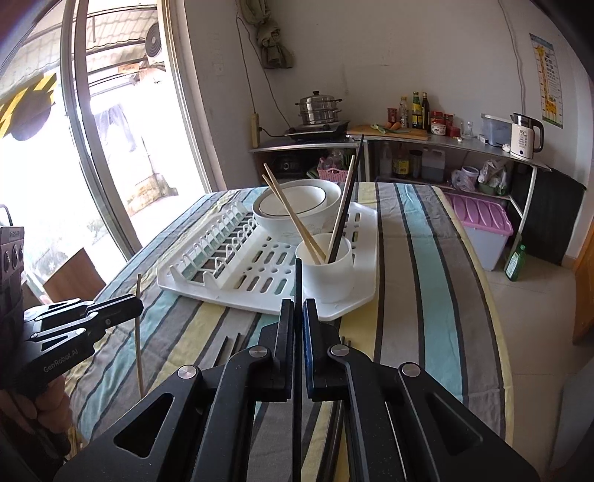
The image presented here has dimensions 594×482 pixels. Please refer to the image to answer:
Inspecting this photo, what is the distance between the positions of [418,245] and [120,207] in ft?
3.79

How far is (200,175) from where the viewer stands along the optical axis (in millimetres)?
1267

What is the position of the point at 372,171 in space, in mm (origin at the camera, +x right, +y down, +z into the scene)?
(446, -451, 1222)

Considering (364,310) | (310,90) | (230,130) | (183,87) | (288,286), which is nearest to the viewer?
(364,310)

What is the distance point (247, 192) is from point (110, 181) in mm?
720

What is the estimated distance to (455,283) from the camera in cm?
26.3

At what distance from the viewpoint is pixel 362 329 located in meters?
0.25

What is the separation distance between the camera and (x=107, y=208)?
792 millimetres

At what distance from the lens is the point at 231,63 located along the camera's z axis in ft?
3.37

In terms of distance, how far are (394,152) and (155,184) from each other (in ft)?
11.77

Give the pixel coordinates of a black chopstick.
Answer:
(298, 281)

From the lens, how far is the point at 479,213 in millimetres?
999

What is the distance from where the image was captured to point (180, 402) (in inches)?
1.96

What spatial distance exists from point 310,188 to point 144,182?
372.7 centimetres

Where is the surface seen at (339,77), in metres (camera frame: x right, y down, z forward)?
(0.305, -1.188, 1.239)

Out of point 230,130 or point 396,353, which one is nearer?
point 396,353

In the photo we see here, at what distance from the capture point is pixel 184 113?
1028mm

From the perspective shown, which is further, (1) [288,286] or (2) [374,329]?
(1) [288,286]
